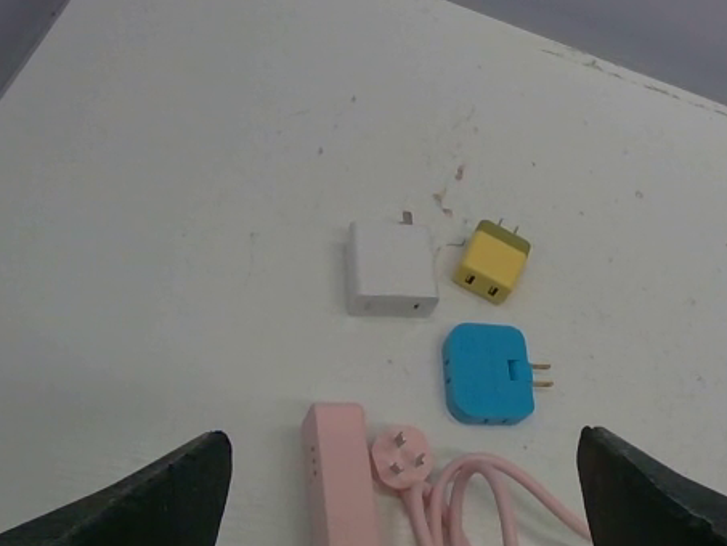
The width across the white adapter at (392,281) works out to 55 mm.
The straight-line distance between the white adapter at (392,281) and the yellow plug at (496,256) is 80 mm.
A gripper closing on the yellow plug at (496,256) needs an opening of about 39 mm.
